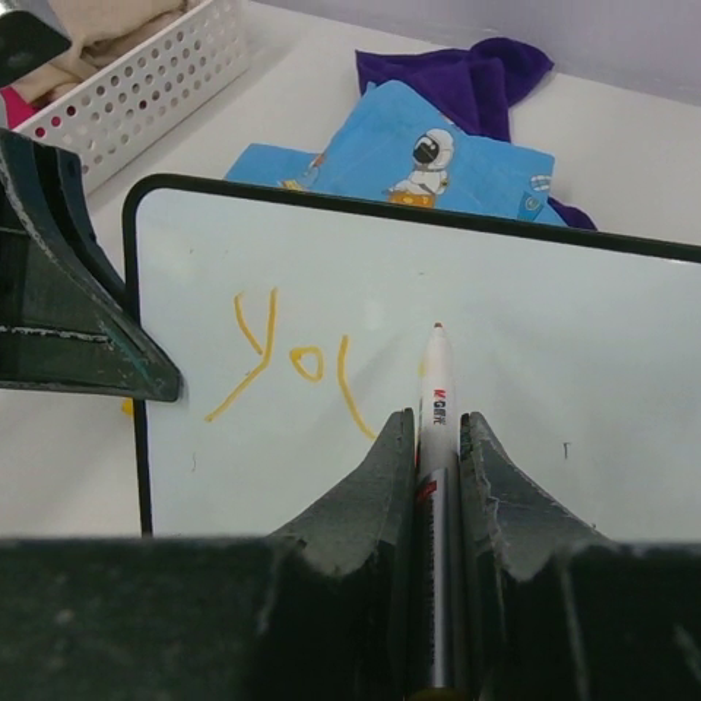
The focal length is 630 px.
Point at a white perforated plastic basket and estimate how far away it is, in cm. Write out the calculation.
Position in the image: (107, 120)
Endpoints: (125, 56), (173, 125)
Size in pixels = √((173 − 125)² + (125 − 56)²) = 84 px
True size ≈ 7.4 cm
Depth = focal length × true size ÷ size in pixels = 630 × 7.4 ÷ 84 = 55.5 cm
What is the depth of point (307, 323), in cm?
25.1
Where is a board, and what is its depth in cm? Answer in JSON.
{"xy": [684, 373], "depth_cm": 23.2}
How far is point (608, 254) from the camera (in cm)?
22.7
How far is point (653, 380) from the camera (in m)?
0.234
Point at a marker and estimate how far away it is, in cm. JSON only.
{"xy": [438, 598], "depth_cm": 9.4}
